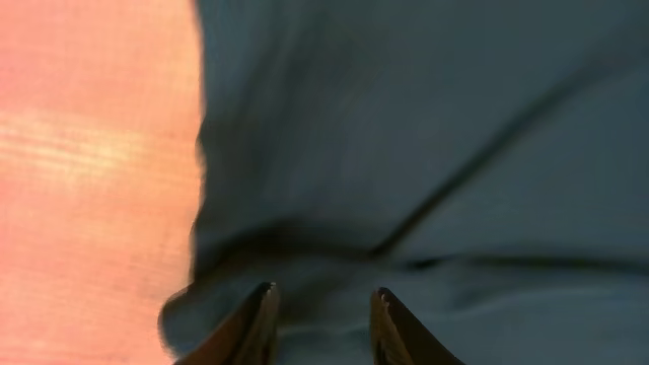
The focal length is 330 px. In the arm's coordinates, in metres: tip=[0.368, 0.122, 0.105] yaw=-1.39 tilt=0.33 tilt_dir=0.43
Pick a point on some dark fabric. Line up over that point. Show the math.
Dark fabric: at (456, 110)
Going straight down, the gripper lands at: (339, 214)
Error right in the picture: about 0.067 m
Error up in the picture: about 0.064 m
Picture right, in the arm's axes = (cos(yaw), sin(yaw)) = (cos(-1.39), sin(-1.39)) = (0.180, -0.984)
Picture up, in the arm's axes = (-sin(yaw), cos(yaw)) = (0.984, 0.180)
Move = error right * picture right + error up * picture up = 0.067 * (0.180, -0.984) + 0.064 * (0.984, 0.180) = (0.075, -0.054) m
Goal = tip + move = (0.368, 0.122) + (0.075, -0.054) = (0.443, 0.068) m
Distance to move = sqrt(0.075^2 + (-0.054)^2) = 0.092 m
Lined up before the move (within 0.02 m)? 0.092 >= 0.02, so no
